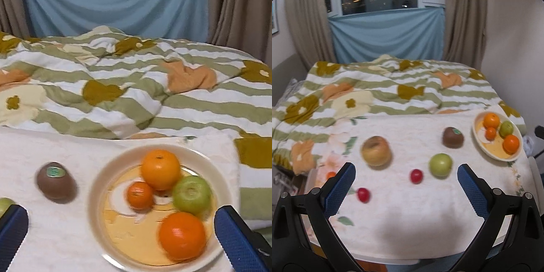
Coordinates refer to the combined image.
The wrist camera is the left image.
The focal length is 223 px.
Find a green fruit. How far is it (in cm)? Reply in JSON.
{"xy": [191, 193], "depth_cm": 25.4}
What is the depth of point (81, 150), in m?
0.39
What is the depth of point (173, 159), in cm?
29.1
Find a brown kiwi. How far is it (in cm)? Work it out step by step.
Position in the image: (57, 182)
Edge pixels: (42, 166), (70, 201)
Apparent size = sqrt((70 - 42)^2 + (201 - 166)^2) = 45 px
True size ≈ 6.8 cm
Distance from the camera = focal length * true size / apparent size = 223 * 6.8 / 45 = 33.7 cm
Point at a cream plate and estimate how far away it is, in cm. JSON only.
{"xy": [104, 187], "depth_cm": 31.6}
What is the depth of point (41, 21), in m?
1.45
